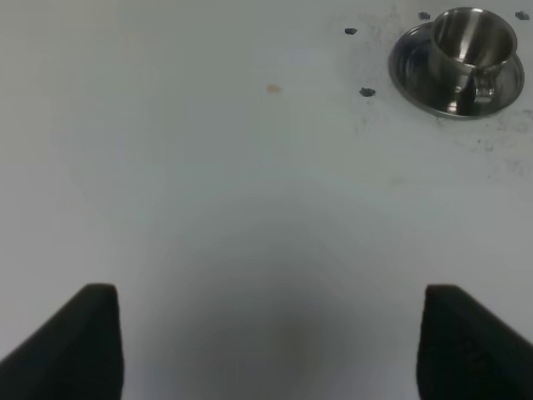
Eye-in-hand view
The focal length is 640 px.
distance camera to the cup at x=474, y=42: 0.46 m
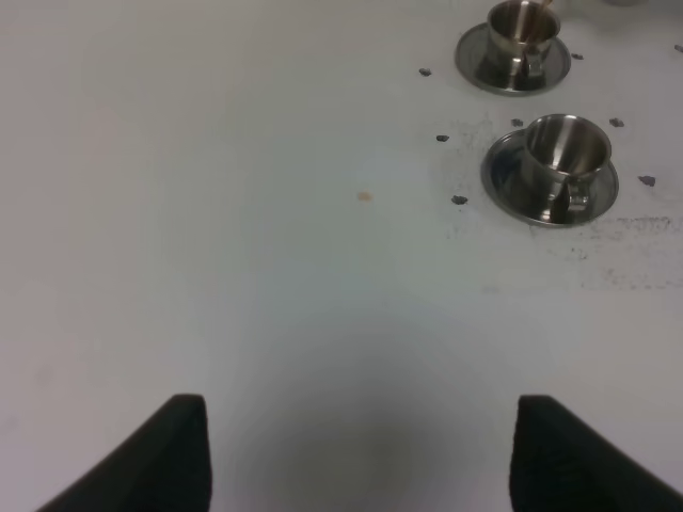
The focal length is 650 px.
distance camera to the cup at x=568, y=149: 0.46 m
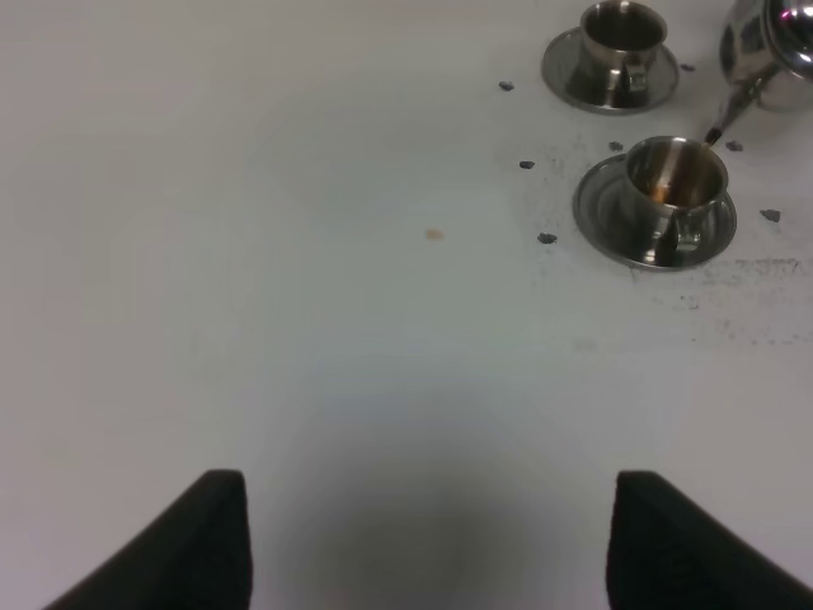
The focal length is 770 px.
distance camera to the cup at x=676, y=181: 0.46 m
